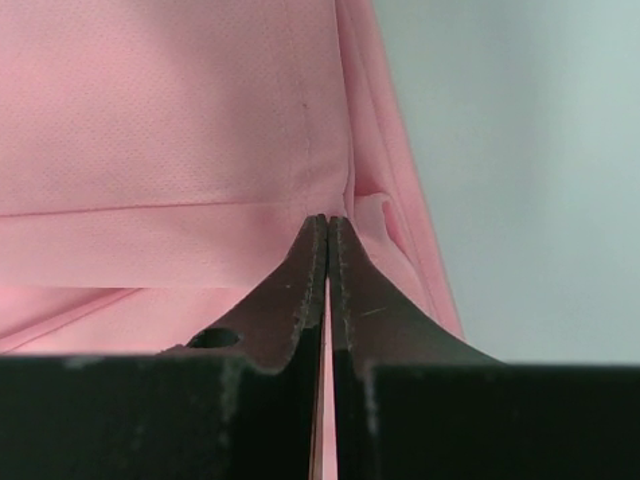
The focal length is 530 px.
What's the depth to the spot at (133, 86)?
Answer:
From where the picture was taken, the spot at (133, 86) is about 164 mm away.
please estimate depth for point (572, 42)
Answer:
The distance between the lens and point (572, 42) is 155 mm.
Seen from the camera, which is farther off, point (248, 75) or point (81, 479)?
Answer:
Between point (248, 75) and point (81, 479), the greater distance from the camera belongs to point (248, 75).
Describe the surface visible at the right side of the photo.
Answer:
a plain, pale grey-white surface
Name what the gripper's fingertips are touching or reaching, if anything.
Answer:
the edge of the pink fabric
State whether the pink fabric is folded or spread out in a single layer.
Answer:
folded
